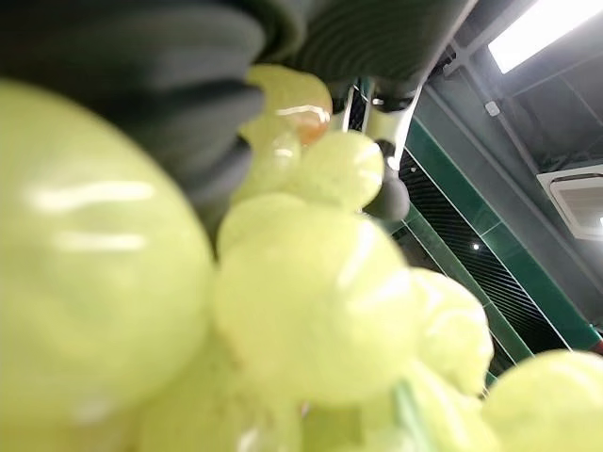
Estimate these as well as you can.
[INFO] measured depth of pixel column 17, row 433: 2.0 in
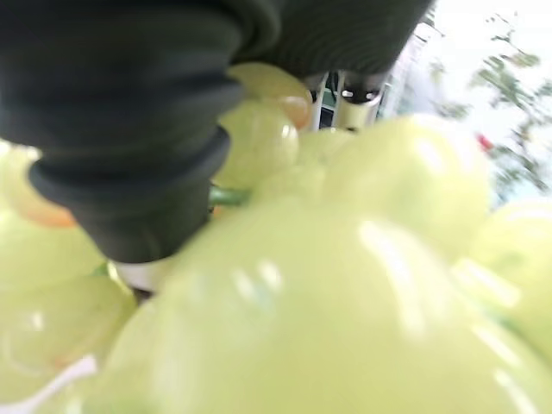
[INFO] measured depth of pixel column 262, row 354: 2.6 in
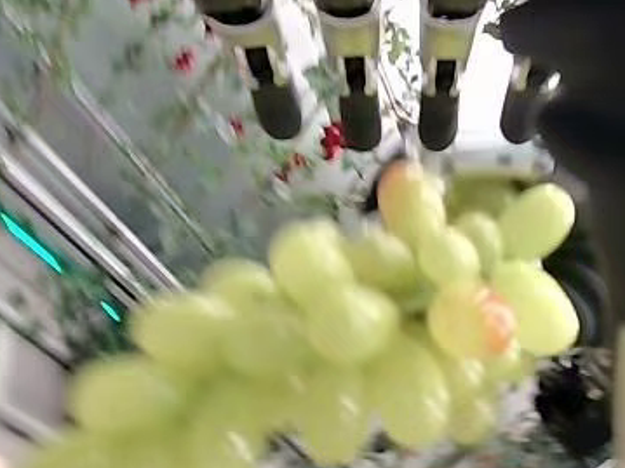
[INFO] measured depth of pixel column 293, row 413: 5.4 in
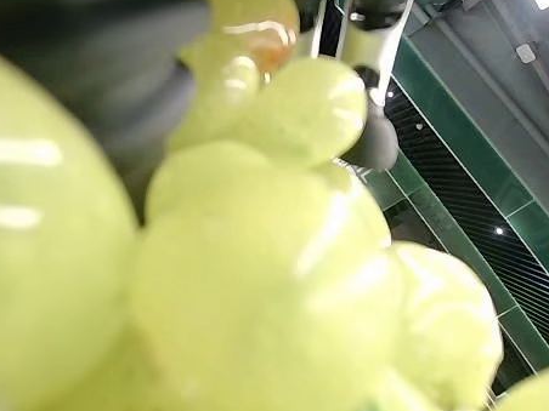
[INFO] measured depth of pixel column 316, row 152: 2.8 in
